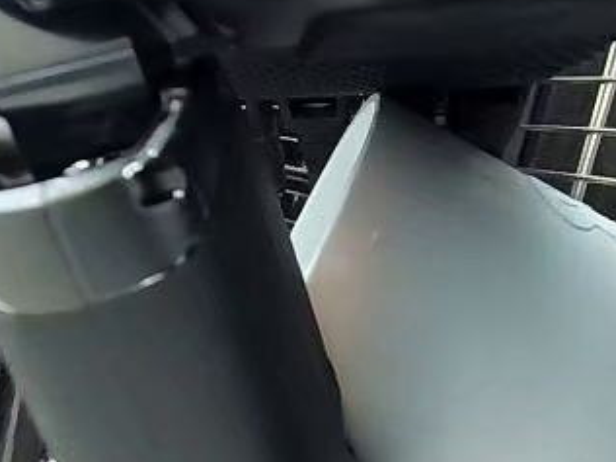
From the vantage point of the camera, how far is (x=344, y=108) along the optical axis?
11.8 centimetres

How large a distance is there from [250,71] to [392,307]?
0.043m

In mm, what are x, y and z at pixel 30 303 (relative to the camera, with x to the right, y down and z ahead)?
(-28, 7, 59)

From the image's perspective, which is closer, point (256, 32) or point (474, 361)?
point (256, 32)

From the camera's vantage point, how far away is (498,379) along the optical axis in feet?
0.316

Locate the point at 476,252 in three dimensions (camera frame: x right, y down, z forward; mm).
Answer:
(28, 4, 97)

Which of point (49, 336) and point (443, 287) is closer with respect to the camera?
point (49, 336)

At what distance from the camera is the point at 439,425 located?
3.78 inches

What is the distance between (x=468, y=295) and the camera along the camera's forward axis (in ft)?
0.316

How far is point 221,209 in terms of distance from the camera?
0.063m

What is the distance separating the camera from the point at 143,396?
65 millimetres

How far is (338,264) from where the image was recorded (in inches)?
3.67

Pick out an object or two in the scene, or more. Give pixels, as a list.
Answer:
- bowl (558, 394)

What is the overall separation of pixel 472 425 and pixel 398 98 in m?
0.057

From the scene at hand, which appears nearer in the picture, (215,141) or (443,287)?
(215,141)

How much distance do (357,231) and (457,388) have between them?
3.1cm

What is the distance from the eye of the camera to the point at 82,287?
58 mm
